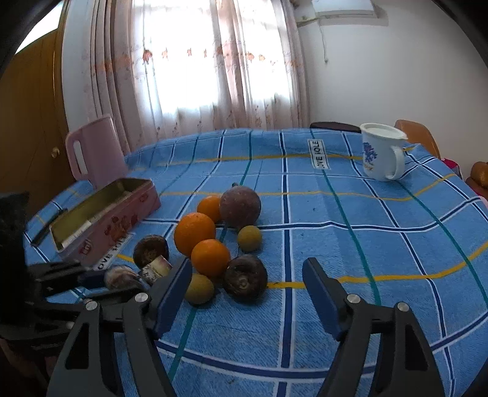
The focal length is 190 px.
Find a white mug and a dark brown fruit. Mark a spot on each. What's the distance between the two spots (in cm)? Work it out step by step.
White mug: at (382, 152), depth ≈ 25.8 cm
Dark brown fruit: at (245, 278), depth ≈ 13.9 cm
Offset across the image ≈ 29.0 cm
Depth offset = 25.8 - 13.9 = 11.9 cm
Distance = √(offset across the image² + depth offset²) = √(29.0² + 11.9²) = 31.3 cm
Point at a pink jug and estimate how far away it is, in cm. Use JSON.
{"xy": [94, 151], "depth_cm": 40.6}
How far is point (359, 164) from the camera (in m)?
0.353
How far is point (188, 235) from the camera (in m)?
0.176
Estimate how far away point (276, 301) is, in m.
0.138
